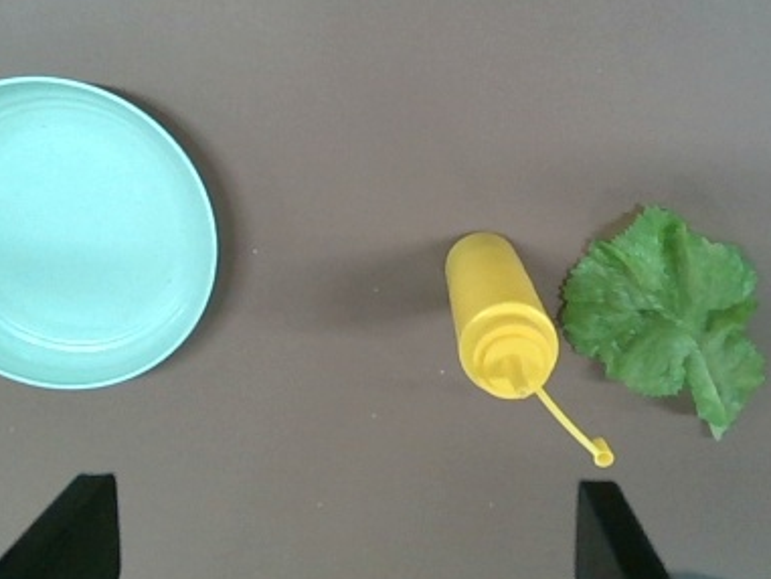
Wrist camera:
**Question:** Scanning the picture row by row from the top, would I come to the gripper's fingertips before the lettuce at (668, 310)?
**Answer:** no

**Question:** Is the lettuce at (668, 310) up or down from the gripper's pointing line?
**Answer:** down

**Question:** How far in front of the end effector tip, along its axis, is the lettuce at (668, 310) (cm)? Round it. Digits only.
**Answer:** 34

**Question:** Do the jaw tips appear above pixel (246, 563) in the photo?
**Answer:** yes

